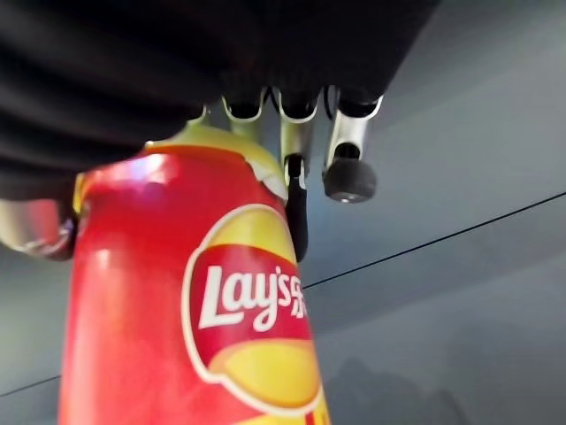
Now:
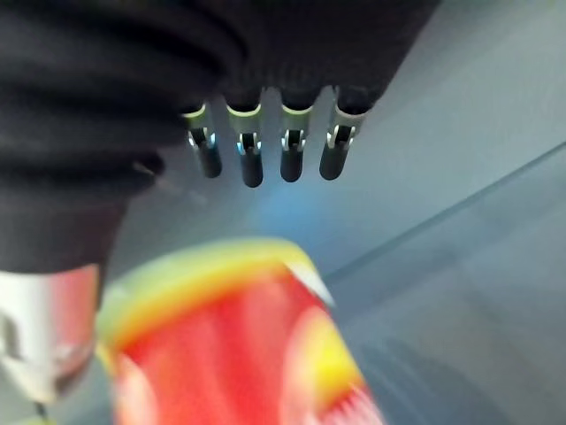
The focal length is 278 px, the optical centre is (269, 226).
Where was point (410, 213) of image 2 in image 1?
[405, 230]
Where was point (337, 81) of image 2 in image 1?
on the gripper
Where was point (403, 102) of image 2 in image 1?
[421, 100]
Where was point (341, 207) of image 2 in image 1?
[330, 210]
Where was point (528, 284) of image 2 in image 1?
[521, 333]
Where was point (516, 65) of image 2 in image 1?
[558, 78]
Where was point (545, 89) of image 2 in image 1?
out of view
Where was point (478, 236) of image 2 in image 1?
[477, 270]
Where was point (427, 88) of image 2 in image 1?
[451, 89]
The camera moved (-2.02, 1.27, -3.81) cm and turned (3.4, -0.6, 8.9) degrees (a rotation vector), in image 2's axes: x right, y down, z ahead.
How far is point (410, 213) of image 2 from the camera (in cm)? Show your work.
In image 1: (405, 230)
Lens distortion: small
Corrected for the turn = (405, 230) rotated by (-3.4, 0.6, -8.9) degrees = (409, 225)
Parallax in y = 225 - 213 = 12 px
Pixels from centre = 225 - 226 = -1 px
Depth = (focal length * move down - pixels from centre * move ahead) / parallax = (278 * 1.27 - (-1) * (-3.81)) / 12 = (353.06 - 3.81) / 12 = 349.25 / 12 = 29.1 cm
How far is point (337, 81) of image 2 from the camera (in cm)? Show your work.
In image 1: it moves with the camera, so can't triangulate
Depth ~ 7.0 cm
